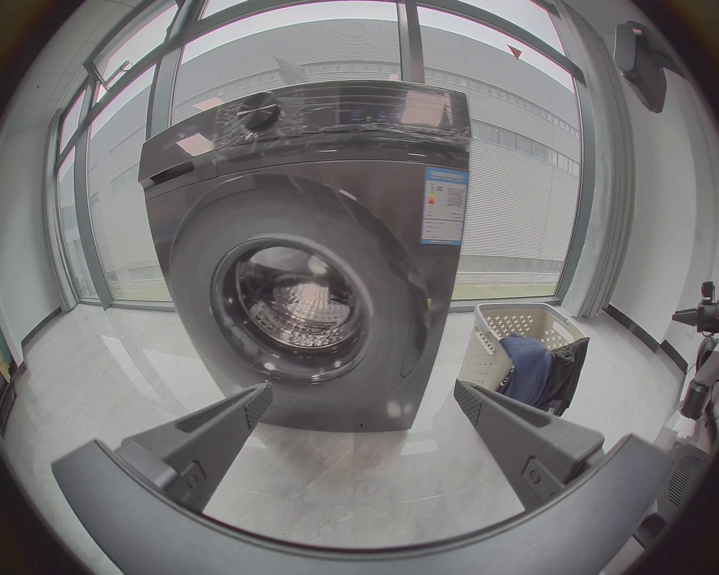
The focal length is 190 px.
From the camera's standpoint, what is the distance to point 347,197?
24.8 cm

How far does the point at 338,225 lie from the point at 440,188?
6.03 inches

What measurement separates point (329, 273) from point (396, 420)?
1.562 ft

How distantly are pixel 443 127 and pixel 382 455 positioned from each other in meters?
0.77

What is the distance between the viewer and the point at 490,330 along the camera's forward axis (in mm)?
476

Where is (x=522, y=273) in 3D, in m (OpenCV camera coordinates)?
(1.204, -0.104, 1.181)

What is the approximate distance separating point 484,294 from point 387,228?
129.1cm

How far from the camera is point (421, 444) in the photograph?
0.50 m

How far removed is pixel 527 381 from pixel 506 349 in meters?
0.10

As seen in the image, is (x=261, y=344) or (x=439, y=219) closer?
(x=439, y=219)

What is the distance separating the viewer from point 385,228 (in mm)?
269

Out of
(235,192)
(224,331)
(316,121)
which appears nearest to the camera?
(316,121)

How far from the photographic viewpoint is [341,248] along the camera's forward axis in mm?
279

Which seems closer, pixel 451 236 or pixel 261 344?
pixel 451 236

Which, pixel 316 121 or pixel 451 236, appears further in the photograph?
pixel 451 236

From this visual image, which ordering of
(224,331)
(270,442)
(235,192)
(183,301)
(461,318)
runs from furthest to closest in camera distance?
(461,318), (270,442), (224,331), (183,301), (235,192)

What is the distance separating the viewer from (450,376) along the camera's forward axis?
0.74 meters

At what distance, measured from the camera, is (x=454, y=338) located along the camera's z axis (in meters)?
0.96

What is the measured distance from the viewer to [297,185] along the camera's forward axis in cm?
24.1

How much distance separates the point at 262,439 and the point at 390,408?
44.0 centimetres

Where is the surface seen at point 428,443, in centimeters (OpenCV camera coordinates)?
(21.8, 49.6, 49.4)

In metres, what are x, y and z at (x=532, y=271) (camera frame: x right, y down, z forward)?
(1.313, -0.121, 1.175)

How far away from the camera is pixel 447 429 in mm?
530
